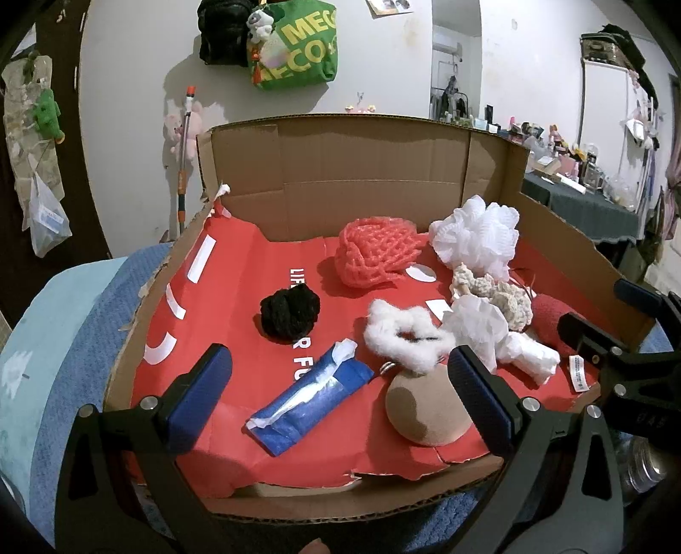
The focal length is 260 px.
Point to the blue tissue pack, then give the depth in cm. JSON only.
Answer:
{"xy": [309, 405], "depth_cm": 12.2}

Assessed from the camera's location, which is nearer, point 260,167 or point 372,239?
point 372,239

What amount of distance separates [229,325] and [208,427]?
0.242 feet

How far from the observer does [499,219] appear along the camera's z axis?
213mm

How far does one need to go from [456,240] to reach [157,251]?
34.5 centimetres

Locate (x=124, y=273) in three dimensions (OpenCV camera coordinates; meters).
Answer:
(-0.261, 0.002, 0.243)

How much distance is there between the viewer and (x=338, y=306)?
0.677 ft

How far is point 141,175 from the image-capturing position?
36.51 inches

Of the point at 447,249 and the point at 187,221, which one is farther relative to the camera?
the point at 187,221

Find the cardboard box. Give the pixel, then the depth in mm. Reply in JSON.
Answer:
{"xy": [341, 171], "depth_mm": 257}

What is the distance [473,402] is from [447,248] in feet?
0.562

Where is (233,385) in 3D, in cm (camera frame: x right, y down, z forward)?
(-6.1, 6.7, 13.6)

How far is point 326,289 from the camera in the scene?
0.224 metres

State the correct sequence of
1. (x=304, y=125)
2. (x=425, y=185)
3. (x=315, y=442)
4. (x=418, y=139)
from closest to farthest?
(x=315, y=442) < (x=304, y=125) < (x=418, y=139) < (x=425, y=185)

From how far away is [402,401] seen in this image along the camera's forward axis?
0.127 metres

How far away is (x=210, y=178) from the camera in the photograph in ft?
0.720

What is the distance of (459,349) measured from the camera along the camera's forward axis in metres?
0.099

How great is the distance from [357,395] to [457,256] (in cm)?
15.3

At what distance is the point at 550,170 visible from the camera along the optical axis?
2.340 ft
